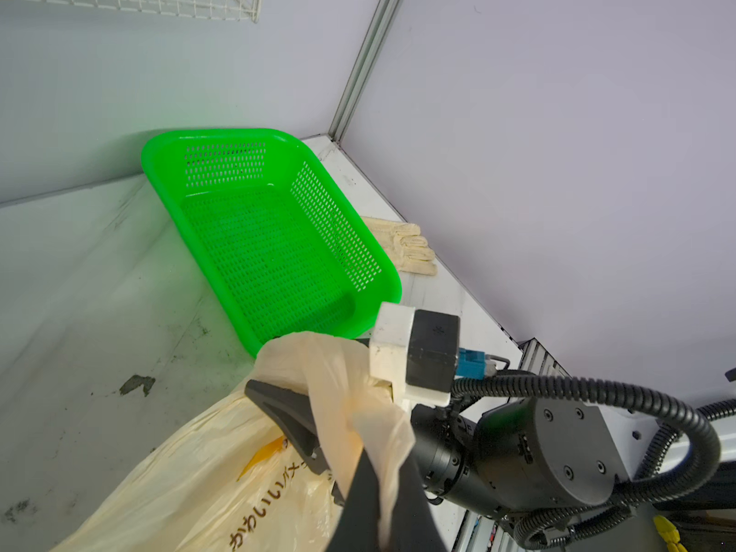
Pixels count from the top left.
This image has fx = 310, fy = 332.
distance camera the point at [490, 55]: 0.570 m
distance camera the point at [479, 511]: 0.233 m
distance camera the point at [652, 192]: 0.506 m
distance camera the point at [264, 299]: 0.500 m
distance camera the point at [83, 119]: 0.427 m
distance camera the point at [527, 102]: 0.563 m
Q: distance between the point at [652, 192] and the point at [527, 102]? 0.265 m
